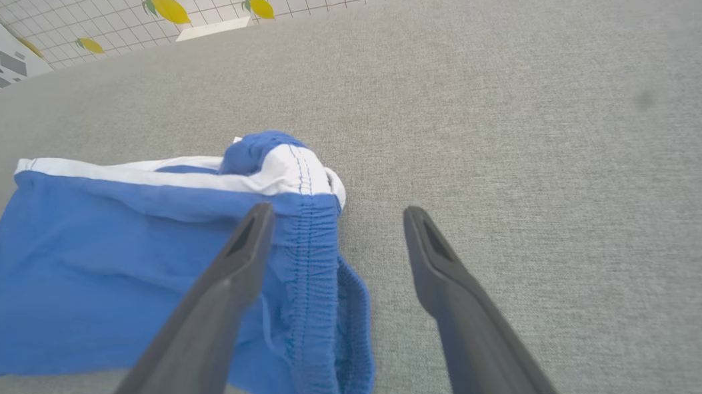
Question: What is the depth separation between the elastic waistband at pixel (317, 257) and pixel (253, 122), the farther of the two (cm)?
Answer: 13.4 cm, approximately.

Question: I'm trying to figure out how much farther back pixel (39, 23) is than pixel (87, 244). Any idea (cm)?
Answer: Close to 65.5 cm.

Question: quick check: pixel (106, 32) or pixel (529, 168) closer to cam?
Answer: Pixel (529, 168), it seems.

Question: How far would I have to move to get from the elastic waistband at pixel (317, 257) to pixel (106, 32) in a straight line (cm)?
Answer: Estimated: 115.2 cm.

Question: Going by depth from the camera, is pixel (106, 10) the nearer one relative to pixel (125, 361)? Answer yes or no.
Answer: no

